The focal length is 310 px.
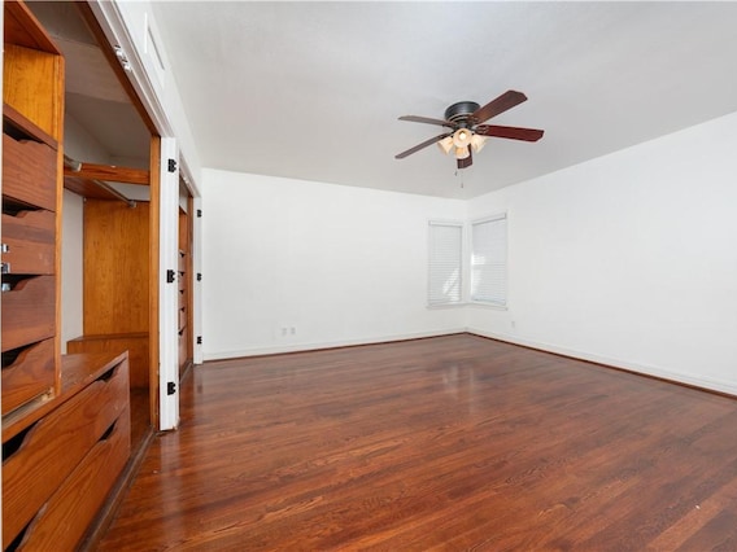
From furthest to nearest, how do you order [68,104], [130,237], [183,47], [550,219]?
1. [550,219]
2. [130,237]
3. [68,104]
4. [183,47]

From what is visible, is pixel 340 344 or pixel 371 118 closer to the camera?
pixel 371 118

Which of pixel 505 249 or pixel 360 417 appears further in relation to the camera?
pixel 505 249

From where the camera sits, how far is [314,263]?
478cm

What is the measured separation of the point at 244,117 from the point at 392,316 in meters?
3.66

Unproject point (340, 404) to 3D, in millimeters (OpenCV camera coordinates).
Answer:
(-247, 1151, 2781)

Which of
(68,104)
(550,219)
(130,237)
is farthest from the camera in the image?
(550,219)

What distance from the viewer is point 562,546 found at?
53.5 inches

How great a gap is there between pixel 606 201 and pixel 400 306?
3.25m

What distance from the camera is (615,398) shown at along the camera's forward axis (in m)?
2.93

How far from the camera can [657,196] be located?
349cm

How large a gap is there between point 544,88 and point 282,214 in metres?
3.45

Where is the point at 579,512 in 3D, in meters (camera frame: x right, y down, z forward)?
(1.05, 1.18, 1.55)

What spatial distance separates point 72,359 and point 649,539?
2.85 meters

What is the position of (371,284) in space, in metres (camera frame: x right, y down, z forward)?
(0.06, 0.14, 5.21)

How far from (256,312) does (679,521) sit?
4299 mm

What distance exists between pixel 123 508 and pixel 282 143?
322cm

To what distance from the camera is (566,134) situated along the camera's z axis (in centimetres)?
327

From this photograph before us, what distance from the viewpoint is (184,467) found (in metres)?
1.88

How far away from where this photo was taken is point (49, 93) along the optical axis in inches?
40.8

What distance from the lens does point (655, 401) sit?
2.87 metres

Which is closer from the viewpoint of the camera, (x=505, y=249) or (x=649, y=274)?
(x=649, y=274)

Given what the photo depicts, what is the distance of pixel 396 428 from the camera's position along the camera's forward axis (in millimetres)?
2369
